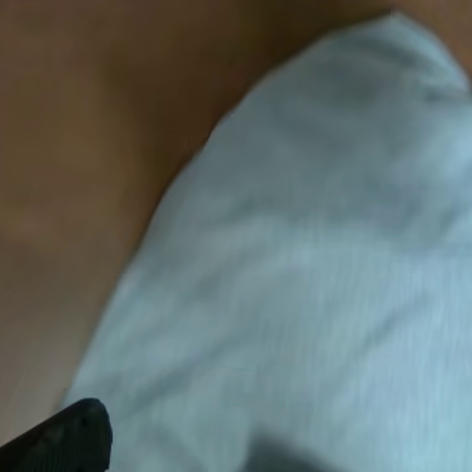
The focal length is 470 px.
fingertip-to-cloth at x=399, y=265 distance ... 5.9 inches
